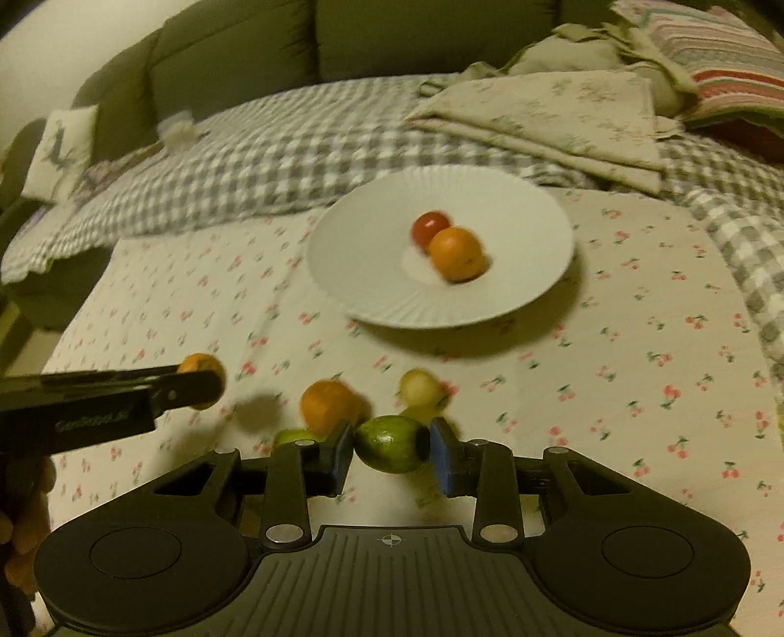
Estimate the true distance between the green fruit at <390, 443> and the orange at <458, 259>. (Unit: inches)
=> About 7 inches.
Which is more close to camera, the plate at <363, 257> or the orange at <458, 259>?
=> The orange.
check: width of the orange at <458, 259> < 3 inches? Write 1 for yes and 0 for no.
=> 1
